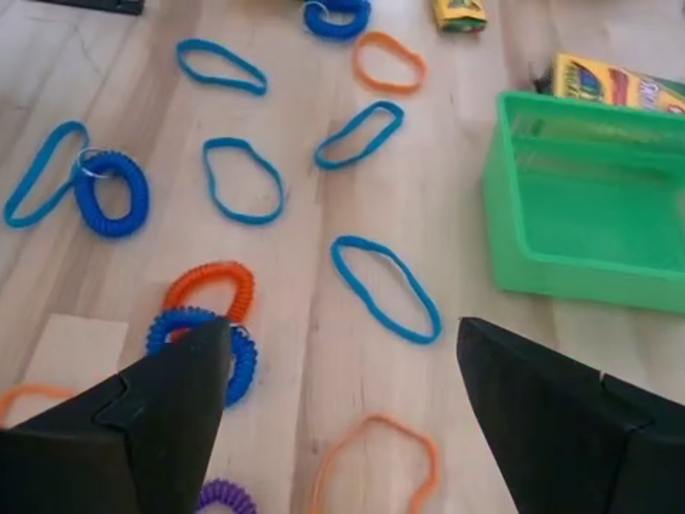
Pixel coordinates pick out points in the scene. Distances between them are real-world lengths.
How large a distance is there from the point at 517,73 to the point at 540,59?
3.1cm

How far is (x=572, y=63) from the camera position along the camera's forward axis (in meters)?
0.348

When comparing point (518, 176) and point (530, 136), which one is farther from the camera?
point (518, 176)

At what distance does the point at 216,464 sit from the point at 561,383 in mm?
179

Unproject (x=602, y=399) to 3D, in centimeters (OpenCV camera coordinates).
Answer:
(3.7, 2.0, 6.9)

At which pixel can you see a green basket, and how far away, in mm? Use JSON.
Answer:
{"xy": [618, 200], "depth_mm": 321}

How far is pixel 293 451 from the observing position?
21.5 cm

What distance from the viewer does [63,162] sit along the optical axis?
0.902 feet

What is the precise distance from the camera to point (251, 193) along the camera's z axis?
283mm

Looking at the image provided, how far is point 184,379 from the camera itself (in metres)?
0.075

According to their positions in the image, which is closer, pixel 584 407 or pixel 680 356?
pixel 584 407

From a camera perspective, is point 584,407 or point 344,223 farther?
point 344,223

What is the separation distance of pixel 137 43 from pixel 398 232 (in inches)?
9.53

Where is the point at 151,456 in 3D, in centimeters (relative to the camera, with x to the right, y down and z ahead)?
(-2.7, 2.8, 6.3)

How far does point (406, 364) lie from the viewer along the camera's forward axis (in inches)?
9.64

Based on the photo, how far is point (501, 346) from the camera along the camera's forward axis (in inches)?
3.55

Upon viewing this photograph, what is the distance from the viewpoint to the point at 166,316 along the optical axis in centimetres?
22.1

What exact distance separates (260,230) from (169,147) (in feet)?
0.284
